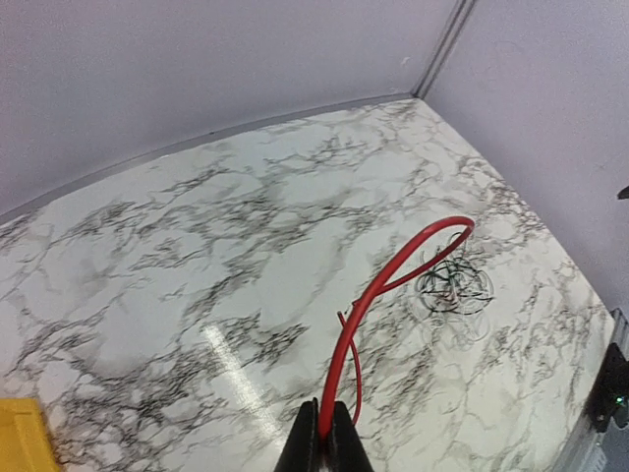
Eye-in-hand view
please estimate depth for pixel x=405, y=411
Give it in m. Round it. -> approx. 0.33 m
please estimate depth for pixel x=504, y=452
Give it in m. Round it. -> approx. 0.32 m
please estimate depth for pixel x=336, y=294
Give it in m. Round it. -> approx. 0.40 m
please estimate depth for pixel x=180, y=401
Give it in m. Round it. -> approx. 0.29 m
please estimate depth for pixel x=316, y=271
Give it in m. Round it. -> approx. 0.41 m
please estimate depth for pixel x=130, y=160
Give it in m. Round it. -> approx. 0.43 m
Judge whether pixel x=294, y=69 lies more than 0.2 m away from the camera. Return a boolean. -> true
